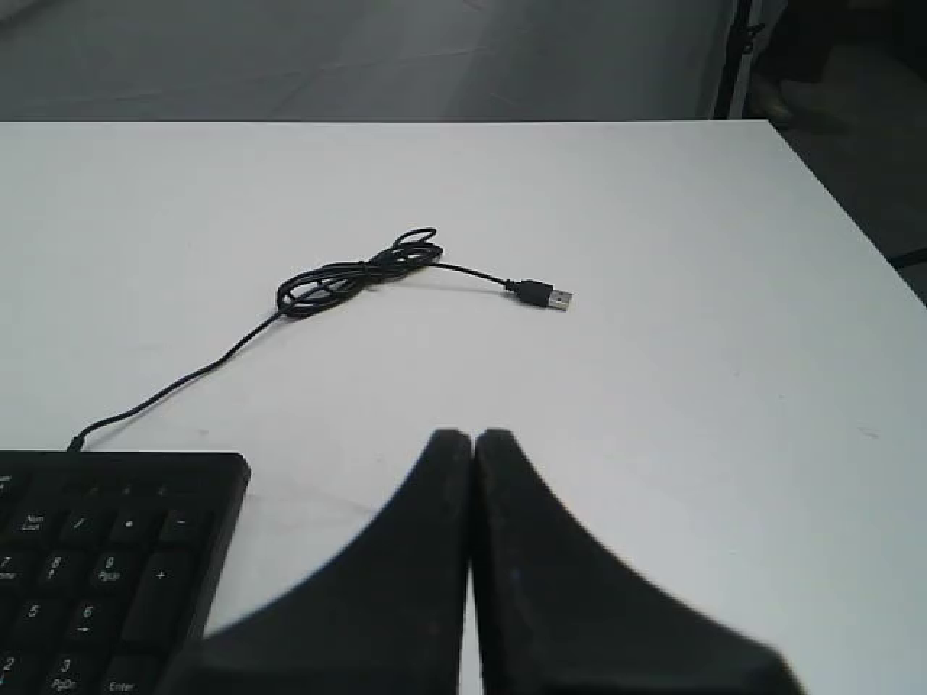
Check whether the keyboard located at (x=102, y=565) sits less than 46 cm away from the jaw tips.
=> Yep
